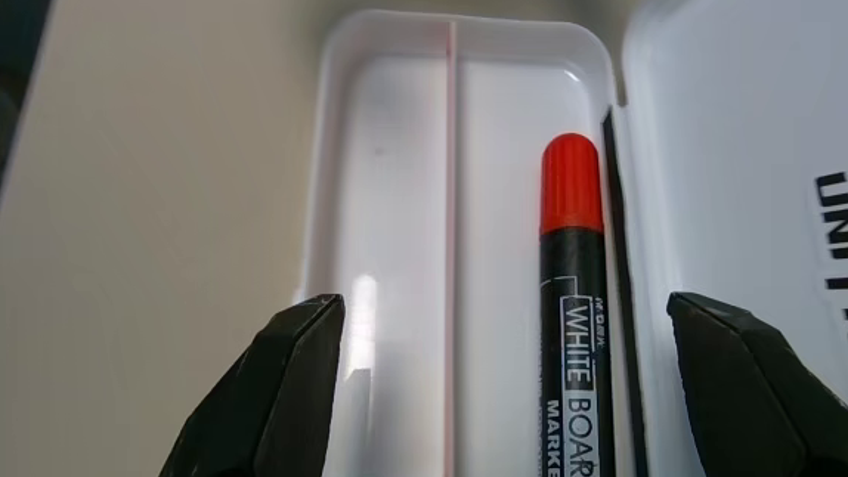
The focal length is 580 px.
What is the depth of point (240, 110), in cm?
17.5
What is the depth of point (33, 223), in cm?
15.8
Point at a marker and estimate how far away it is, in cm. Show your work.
Location: (576, 415)
Edges: (541, 343), (607, 343)
Size in pixels = 607 − 541 = 66 px
Real size ≈ 1.6 cm
Distance = focal length × real size ÷ size in pixels = 580 × 1.6 ÷ 66 = 14.1 cm
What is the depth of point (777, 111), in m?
0.141
